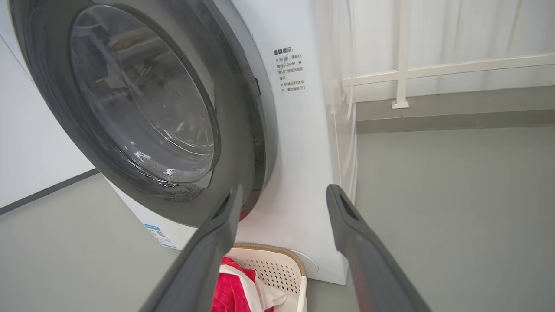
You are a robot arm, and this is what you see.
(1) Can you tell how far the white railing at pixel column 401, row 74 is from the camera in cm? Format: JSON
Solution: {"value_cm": 89.7}
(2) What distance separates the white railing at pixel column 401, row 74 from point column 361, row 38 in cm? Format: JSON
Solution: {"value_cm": 24.3}
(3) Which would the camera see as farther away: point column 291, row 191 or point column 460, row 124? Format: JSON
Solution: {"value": "point column 460, row 124"}
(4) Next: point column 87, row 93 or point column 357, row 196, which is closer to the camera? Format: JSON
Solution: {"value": "point column 87, row 93"}
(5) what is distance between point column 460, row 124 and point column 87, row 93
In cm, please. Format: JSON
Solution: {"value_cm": 118.7}
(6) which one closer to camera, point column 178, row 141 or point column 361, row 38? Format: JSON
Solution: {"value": "point column 178, row 141"}
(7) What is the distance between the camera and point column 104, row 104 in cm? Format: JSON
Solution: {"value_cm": 42.7}
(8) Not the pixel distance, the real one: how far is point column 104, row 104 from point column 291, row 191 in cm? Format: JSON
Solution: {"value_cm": 41.8}
